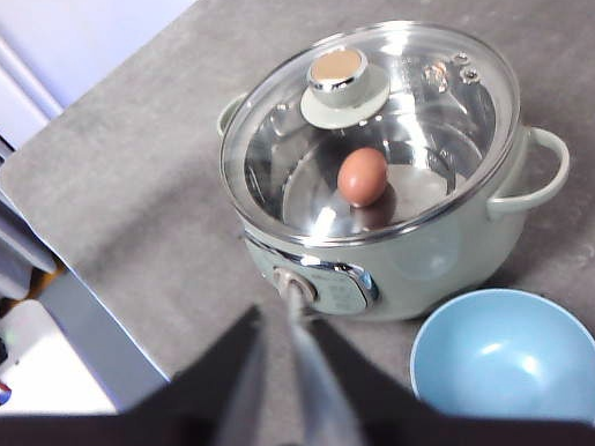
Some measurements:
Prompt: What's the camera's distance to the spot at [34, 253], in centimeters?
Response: 166.7 cm

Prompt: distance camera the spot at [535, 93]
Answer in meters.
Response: 0.551 m

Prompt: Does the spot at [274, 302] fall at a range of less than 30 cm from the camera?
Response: No

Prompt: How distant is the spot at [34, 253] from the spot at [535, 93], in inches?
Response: 62.3 in

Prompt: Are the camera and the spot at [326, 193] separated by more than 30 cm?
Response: Yes

